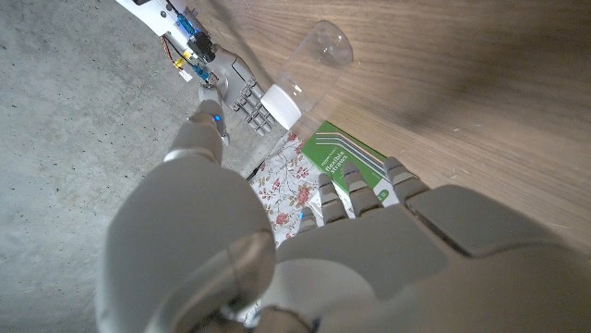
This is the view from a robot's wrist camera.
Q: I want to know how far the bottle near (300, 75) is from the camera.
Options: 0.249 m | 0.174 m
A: 0.174 m
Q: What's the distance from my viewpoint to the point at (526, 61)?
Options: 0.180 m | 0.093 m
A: 0.093 m
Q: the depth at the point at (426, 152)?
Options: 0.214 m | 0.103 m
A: 0.214 m
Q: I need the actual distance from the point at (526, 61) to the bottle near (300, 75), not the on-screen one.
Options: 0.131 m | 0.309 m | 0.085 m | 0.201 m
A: 0.131 m
